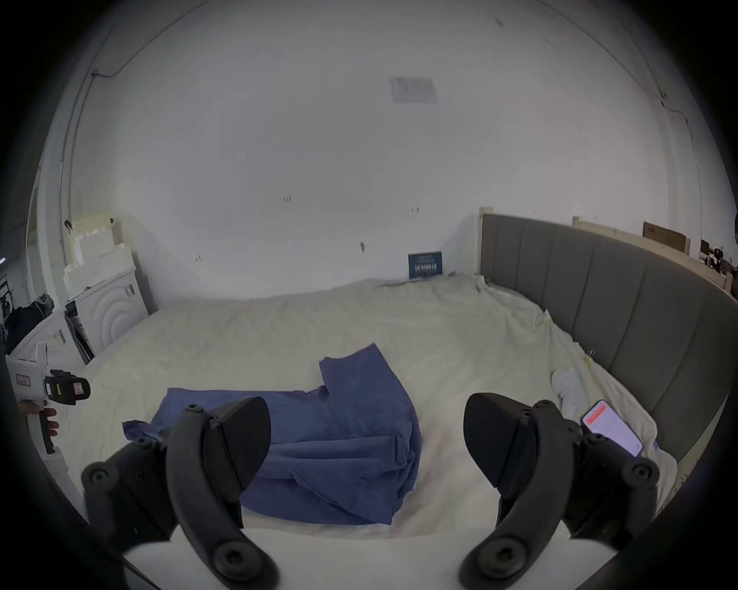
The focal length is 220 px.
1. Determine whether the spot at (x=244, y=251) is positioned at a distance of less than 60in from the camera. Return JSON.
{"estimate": true}
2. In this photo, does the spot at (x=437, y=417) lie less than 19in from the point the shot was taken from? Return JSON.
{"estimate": true}
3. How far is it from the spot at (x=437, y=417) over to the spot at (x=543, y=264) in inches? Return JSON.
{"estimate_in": 21.8}
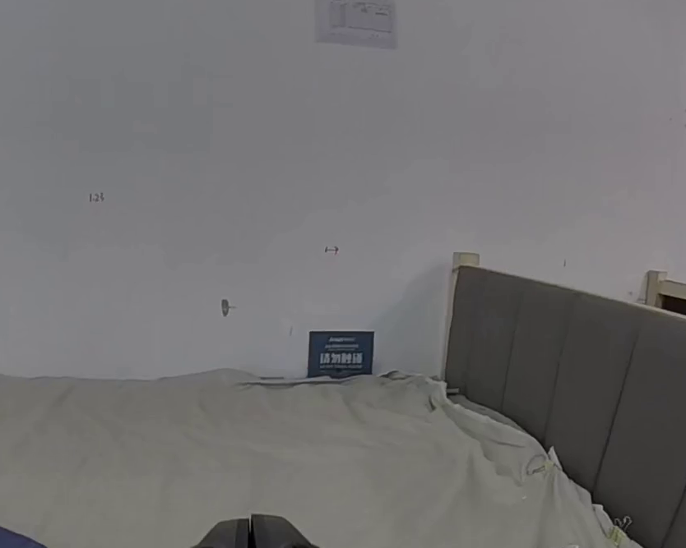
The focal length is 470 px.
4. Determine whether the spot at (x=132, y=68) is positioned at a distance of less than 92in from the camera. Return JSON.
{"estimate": true}
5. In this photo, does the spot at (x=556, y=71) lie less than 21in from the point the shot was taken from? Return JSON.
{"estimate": false}
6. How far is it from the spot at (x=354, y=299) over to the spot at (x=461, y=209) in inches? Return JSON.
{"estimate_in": 15.5}
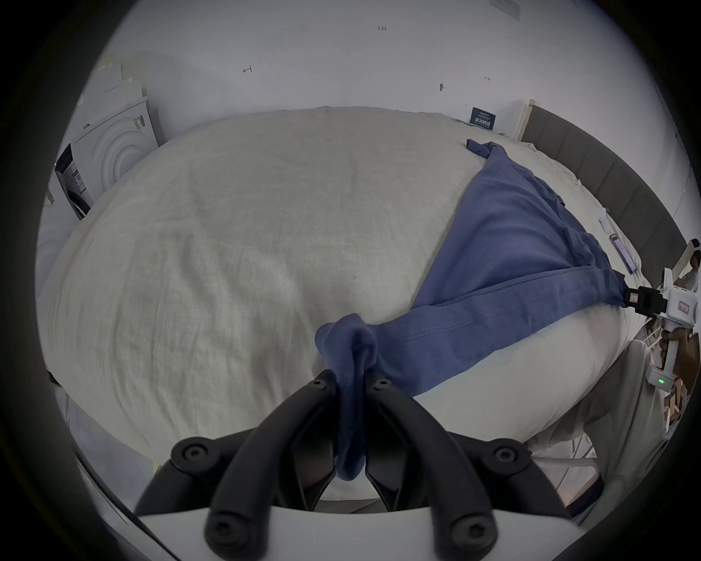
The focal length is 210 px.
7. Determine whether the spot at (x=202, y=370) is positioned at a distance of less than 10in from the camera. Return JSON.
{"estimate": true}
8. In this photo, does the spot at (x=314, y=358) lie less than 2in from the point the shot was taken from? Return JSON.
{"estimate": false}
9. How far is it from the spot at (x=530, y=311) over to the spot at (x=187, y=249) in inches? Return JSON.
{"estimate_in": 14.2}
